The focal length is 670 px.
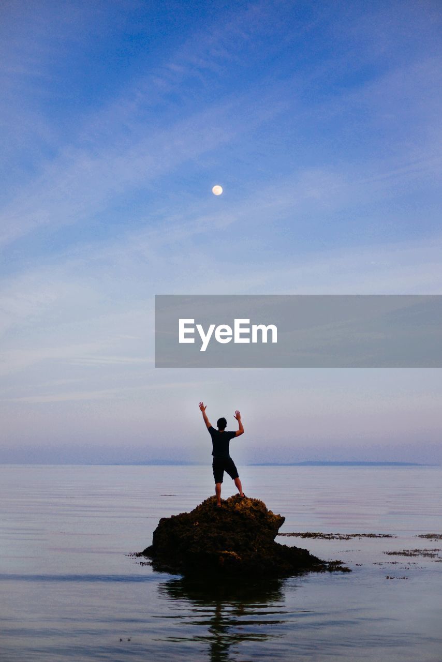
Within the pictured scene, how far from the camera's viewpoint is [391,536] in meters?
32.4

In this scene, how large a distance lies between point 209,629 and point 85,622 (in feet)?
9.69

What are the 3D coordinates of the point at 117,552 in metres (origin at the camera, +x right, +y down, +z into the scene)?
(-4.13, 8.80, 26.75)

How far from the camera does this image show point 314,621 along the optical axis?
50.4 feet

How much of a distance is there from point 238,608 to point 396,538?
17.2m

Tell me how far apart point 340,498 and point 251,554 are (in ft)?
143

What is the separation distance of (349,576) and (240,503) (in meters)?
4.29

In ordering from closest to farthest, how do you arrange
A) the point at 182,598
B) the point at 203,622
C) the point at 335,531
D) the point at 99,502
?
the point at 203,622, the point at 182,598, the point at 335,531, the point at 99,502

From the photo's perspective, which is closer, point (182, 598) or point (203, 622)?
point (203, 622)

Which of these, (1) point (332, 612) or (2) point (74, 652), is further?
(1) point (332, 612)

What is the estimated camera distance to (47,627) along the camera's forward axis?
14.7m

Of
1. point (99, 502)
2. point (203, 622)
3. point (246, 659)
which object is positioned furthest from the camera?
point (99, 502)

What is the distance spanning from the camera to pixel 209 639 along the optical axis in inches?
529

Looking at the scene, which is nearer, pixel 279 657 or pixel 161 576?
pixel 279 657

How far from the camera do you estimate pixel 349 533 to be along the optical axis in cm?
3312

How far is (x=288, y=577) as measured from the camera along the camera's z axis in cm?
2105

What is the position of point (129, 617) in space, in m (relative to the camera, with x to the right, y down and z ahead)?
(-2.14, 6.71, 15.74)

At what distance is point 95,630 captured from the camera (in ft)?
47.5

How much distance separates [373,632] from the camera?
14.7 meters

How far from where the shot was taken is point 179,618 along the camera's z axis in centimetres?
1544

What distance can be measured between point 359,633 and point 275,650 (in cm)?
263

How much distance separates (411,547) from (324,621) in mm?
14243

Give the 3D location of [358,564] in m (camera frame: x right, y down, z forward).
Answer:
(4.90, 8.31, 23.91)
